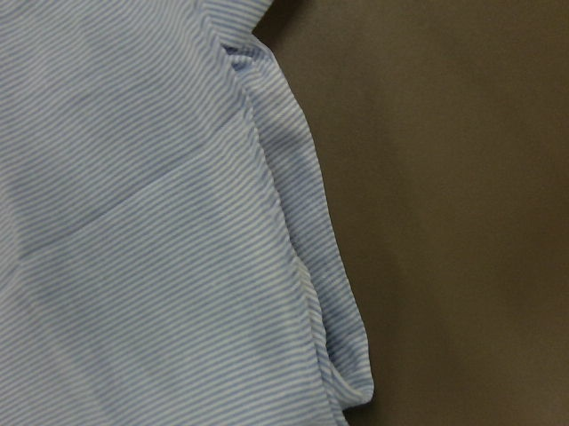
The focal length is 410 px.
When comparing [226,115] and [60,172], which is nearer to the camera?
[226,115]

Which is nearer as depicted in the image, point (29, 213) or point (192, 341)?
point (192, 341)

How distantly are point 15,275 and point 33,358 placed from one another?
3.9cm

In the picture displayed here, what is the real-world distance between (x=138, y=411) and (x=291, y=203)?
0.367ft

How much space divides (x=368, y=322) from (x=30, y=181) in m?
0.168

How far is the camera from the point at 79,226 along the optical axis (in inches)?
7.45

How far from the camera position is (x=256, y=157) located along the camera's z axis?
162 mm

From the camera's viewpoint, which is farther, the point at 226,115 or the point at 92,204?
the point at 92,204

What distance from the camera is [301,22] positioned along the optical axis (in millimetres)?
179

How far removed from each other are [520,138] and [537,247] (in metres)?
0.044

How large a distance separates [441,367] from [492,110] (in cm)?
10.7

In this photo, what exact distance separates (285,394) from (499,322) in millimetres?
90

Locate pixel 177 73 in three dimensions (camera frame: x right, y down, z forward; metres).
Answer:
(-0.046, -0.059, 0.175)

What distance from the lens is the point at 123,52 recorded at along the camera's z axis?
0.186m

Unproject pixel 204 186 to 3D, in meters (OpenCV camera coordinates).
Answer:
(-0.034, -0.011, 0.174)

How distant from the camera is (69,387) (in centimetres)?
18.4

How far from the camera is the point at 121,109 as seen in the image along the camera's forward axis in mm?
184

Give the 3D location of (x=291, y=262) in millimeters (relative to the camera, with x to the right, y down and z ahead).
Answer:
(2, 19, 155)

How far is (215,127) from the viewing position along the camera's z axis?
6.64 inches

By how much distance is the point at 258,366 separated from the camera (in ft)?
0.531

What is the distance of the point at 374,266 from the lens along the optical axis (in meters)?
0.175
